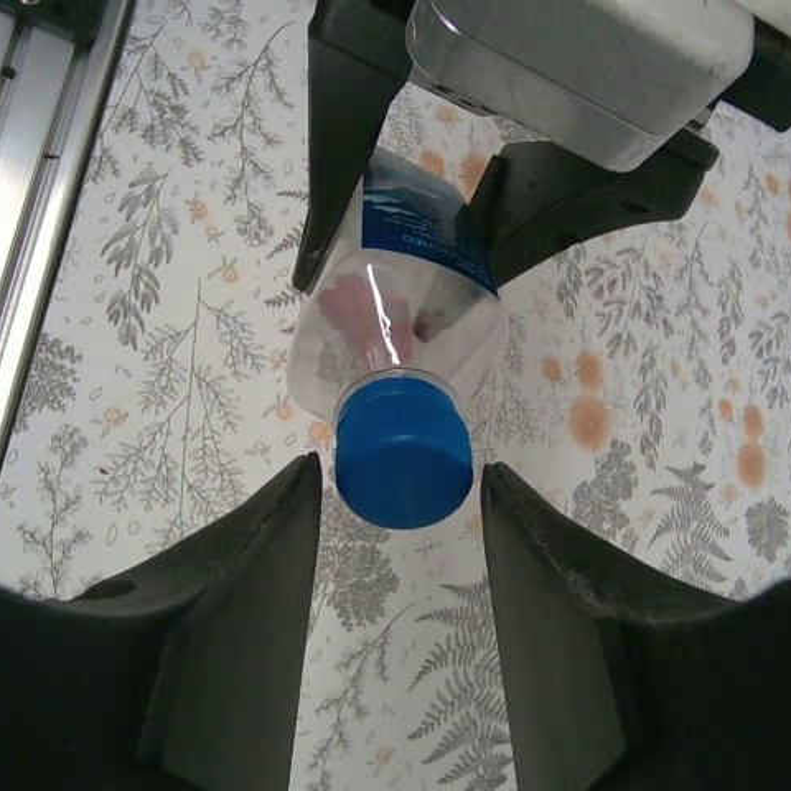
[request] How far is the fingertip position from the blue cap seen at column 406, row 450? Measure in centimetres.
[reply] around 1.6 centimeters
